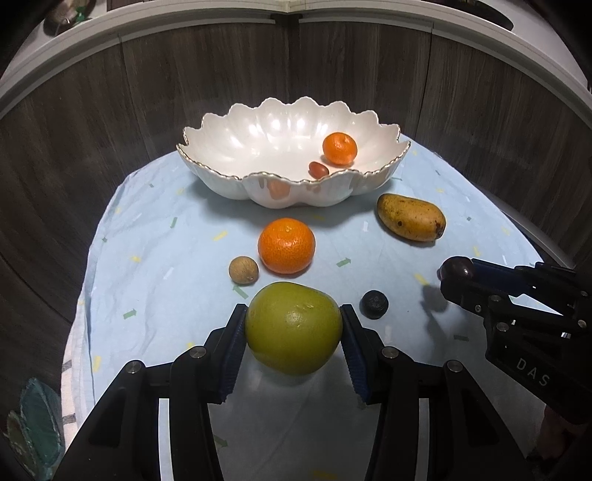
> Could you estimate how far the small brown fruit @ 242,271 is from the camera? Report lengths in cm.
16.6
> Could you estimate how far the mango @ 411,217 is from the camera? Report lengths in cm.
18.7
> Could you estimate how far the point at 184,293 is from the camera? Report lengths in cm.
16.7
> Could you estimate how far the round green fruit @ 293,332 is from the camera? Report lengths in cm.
8.7
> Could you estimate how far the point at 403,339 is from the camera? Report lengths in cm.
14.2
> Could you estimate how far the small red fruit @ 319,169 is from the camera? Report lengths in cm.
25.6
